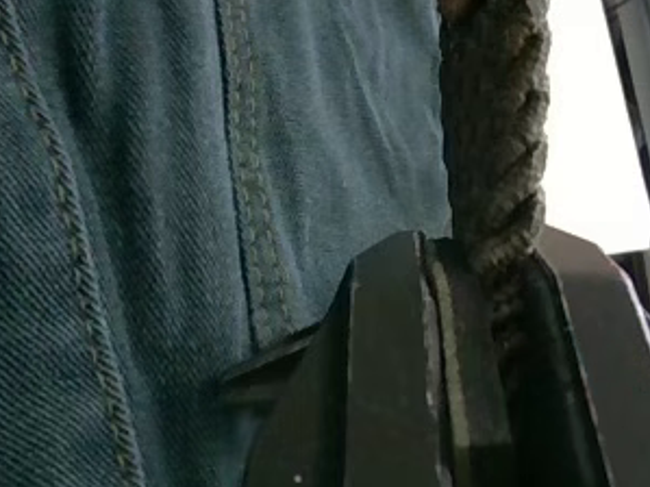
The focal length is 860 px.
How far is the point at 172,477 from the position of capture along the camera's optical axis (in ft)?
0.52

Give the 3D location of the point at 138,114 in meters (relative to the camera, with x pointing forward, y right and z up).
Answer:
(0.168, -0.036, 0.025)

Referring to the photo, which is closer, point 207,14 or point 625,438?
point 625,438

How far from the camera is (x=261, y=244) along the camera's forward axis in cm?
19.5

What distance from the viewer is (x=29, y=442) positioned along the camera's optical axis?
134 mm

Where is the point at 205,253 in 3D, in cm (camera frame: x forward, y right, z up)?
(17.7, -2.4, -0.2)

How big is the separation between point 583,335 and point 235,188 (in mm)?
136

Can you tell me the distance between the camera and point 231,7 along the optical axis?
0.20 meters

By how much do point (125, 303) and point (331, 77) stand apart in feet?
0.37

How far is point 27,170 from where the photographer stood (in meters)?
0.14

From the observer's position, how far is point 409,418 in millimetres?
62

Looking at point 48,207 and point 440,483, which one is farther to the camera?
point 48,207

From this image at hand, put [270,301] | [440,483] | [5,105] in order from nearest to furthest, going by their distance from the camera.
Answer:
1. [440,483]
2. [5,105]
3. [270,301]

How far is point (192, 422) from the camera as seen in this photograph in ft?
0.54

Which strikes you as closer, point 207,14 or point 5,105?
point 5,105

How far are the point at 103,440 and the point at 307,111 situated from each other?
0.352 ft

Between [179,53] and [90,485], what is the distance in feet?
0.29

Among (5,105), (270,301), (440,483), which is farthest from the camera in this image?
(270,301)

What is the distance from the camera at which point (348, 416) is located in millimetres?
63

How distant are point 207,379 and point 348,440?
113 millimetres

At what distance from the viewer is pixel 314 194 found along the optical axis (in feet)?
0.73

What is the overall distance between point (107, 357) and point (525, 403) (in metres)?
0.10

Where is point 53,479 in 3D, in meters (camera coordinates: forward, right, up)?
(0.136, -0.041, -0.036)
